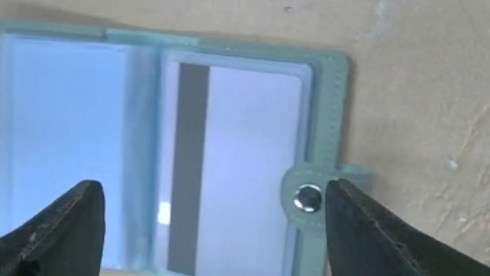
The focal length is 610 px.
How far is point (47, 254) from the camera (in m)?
0.099
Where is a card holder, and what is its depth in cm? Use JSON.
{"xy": [185, 118], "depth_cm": 24.1}
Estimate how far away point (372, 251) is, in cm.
10.3
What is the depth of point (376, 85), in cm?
21.8
